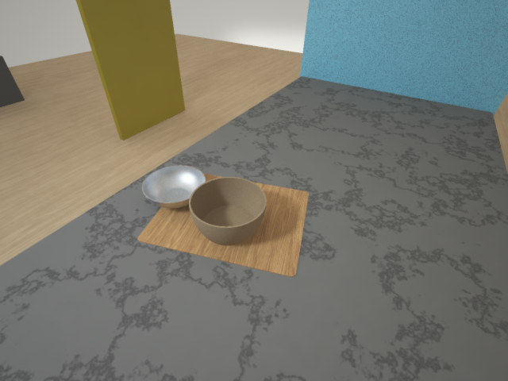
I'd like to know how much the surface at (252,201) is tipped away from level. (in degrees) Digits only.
72
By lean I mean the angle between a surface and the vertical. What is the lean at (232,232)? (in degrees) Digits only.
5
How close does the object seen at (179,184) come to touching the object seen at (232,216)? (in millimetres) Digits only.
14
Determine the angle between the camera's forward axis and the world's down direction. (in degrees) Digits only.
51
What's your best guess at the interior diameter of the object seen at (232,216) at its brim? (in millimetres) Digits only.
165
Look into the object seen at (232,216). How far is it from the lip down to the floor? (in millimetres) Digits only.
75
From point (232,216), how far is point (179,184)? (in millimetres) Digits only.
199
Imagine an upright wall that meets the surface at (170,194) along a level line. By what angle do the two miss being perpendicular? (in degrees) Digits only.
1
